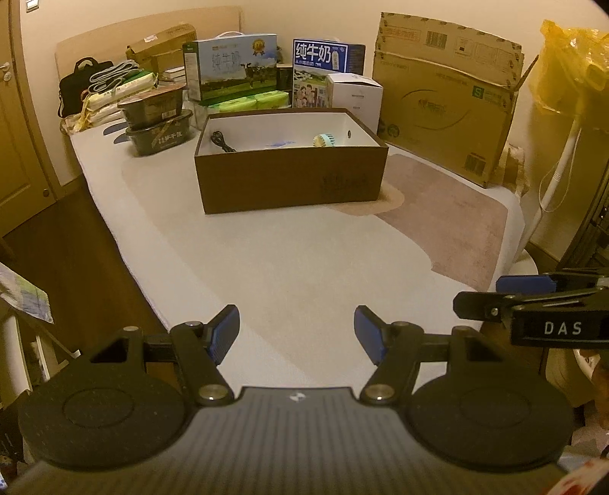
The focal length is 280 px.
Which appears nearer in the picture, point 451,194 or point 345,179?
point 345,179

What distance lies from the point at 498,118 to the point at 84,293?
1518mm

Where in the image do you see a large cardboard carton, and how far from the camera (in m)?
(445, 95), 0.582 m

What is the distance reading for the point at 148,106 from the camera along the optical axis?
2.053ft

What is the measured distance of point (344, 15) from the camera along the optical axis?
1189mm

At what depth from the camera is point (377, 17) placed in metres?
1.09

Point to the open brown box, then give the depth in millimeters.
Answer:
(291, 183), 497 millimeters

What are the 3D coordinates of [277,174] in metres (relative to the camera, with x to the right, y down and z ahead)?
(-0.034, -0.115, 0.479)

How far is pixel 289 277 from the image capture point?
0.41 m

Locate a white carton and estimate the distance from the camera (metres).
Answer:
(354, 95), 0.649 metres

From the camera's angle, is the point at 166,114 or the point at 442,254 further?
the point at 166,114

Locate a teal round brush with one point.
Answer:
(324, 140)

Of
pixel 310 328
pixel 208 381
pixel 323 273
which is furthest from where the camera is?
pixel 323 273

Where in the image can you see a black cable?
[223,142]

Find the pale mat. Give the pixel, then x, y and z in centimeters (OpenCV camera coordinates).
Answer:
(297, 267), at (0.0, 3.8, 42.4)

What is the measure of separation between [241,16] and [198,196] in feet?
6.40

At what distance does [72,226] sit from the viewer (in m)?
1.22

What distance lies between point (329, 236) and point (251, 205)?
6.02 inches

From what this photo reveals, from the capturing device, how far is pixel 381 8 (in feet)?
3.41

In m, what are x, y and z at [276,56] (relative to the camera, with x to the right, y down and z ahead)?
(-0.068, -0.601, 0.783)

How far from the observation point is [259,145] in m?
0.68

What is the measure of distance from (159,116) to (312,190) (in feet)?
1.67

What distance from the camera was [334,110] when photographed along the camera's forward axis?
25.75 inches
